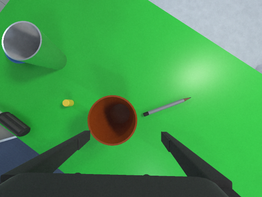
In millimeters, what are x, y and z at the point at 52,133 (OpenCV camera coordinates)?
(-218, 97, 277)

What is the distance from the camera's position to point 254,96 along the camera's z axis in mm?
273

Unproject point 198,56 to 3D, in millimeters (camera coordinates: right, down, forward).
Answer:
(190, -117, 281)

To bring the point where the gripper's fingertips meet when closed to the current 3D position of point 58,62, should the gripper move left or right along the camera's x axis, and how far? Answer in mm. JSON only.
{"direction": "left", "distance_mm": 177}

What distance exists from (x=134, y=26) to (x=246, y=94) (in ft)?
1.197

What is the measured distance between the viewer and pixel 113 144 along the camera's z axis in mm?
167

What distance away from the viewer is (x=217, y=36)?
110.3 centimetres

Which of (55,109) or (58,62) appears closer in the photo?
(58,62)

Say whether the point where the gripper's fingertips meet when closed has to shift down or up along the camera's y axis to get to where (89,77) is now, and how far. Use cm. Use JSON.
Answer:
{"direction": "up", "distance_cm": 11.1}

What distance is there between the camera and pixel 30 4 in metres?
0.296

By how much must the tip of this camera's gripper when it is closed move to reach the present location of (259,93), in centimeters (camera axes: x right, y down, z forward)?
(35.8, -6.6, 13.4)

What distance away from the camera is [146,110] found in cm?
27.6

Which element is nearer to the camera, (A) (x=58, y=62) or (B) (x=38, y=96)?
(A) (x=58, y=62)

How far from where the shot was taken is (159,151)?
270 mm

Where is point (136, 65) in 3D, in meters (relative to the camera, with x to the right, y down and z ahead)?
(0.016, -0.093, 0.282)

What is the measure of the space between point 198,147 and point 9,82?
1.822 feet

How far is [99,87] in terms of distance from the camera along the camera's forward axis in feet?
0.922

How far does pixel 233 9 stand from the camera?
43.87 inches

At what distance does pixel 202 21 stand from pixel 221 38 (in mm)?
278

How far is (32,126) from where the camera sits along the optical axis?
0.278 metres

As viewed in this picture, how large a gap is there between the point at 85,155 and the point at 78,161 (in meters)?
0.026

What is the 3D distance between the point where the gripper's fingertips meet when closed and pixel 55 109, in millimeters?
247

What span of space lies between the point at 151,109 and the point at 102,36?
0.824 feet

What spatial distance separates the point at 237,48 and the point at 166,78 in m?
1.425
